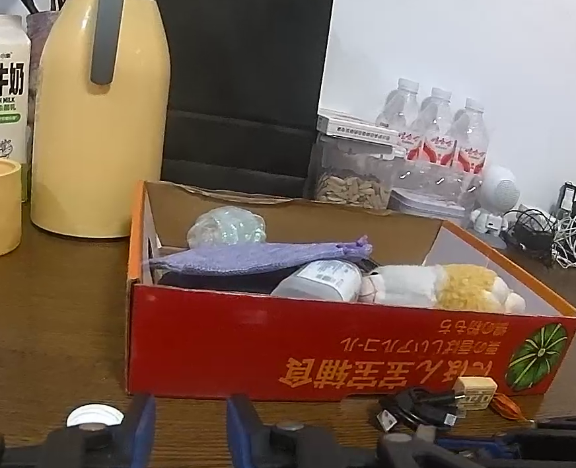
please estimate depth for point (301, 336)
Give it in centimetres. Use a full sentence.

Looking through the camera, point (301, 336) is about 26.2 cm away.

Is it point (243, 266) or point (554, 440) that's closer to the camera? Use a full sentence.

Between point (554, 440) and point (243, 266), the nearer to the camera turns out to be point (554, 440).

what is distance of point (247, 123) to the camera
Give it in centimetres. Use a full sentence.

Point (247, 123) lies at roughly 60.7 cm from the camera.

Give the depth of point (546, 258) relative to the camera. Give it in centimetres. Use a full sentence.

The camera is separated from point (546, 258) by 78.1 cm.

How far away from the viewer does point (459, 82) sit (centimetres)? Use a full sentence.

Point (459, 82) sits 77.0 cm from the camera.

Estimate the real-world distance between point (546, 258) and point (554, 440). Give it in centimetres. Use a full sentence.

The real-world distance between point (546, 258) and point (554, 440) is approximately 67.1 cm.

